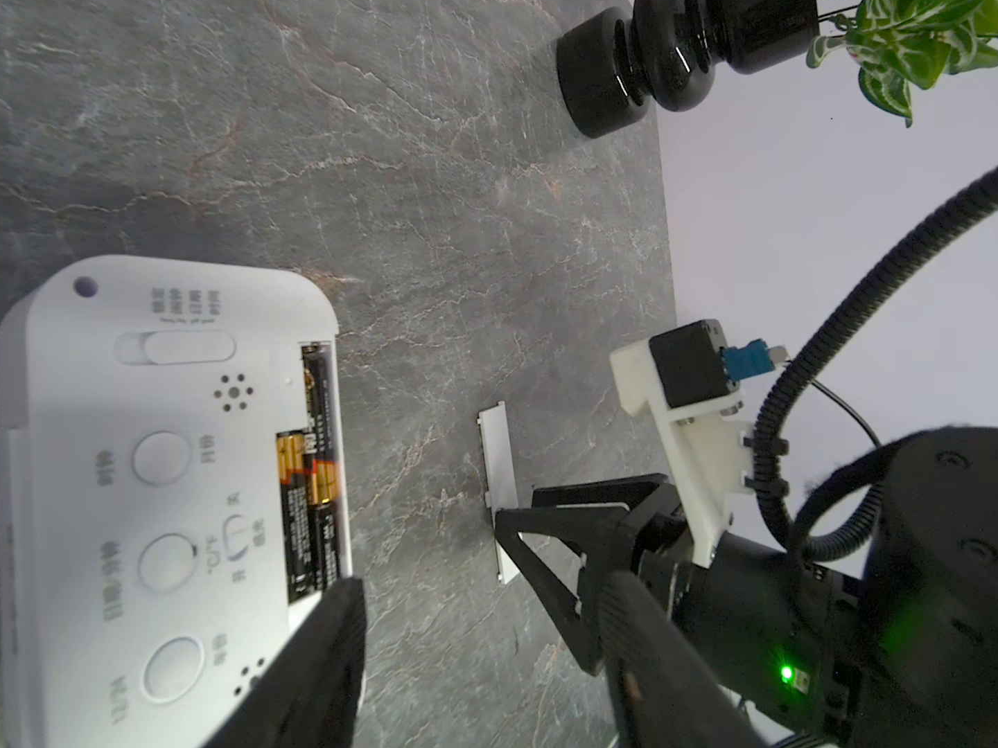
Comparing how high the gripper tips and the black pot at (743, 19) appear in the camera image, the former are lower.
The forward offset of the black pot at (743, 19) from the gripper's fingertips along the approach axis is 33 centimeters.
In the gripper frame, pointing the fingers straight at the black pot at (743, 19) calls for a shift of 19 centimeters to the right and 13 centimeters up.
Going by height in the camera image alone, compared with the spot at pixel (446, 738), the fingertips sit higher.
